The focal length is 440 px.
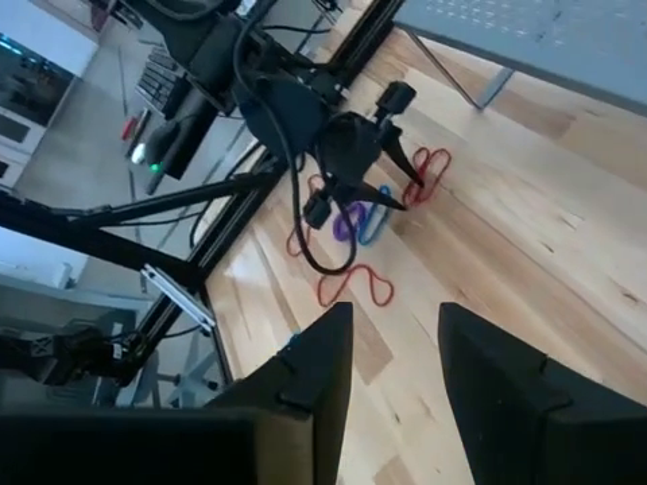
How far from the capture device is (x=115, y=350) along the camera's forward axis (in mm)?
849

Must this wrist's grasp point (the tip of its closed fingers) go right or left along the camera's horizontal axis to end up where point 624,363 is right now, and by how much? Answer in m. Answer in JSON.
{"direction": "right", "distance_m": 0.199}

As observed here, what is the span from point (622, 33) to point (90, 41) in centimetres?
520.1

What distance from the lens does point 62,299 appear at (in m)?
1.653

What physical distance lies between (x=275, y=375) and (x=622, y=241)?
35.6 centimetres

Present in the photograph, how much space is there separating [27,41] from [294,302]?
491.8 cm

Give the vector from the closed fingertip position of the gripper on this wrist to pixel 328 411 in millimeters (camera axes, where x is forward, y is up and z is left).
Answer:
(-37, -9, 18)

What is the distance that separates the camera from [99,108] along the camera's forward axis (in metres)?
4.405

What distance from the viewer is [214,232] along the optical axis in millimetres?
804

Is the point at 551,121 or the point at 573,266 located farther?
the point at 551,121

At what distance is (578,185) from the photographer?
1.211ft

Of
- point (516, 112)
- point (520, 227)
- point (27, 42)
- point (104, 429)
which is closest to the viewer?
point (104, 429)

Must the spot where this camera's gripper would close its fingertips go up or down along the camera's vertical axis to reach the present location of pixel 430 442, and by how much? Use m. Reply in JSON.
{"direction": "down", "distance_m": 0.161}

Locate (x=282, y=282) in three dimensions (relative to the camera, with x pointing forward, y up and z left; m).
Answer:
(0.634, -0.057, 0.058)

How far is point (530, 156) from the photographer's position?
1.358 feet

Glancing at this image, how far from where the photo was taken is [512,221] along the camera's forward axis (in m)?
0.404

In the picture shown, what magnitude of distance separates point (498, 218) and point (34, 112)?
517.6 cm

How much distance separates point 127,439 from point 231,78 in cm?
42.7

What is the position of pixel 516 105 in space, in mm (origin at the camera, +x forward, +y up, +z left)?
(449, 145, -205)

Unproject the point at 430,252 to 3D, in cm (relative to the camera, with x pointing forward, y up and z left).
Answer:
(46.2, -1.1, -11.5)

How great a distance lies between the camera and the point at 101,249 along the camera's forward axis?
0.697m

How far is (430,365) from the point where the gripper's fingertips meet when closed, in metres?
0.332

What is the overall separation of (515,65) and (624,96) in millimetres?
85

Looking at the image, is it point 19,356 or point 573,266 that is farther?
point 19,356

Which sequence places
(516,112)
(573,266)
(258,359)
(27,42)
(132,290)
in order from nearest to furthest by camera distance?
(573,266)
(516,112)
(258,359)
(132,290)
(27,42)

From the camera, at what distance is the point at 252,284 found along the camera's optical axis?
686mm
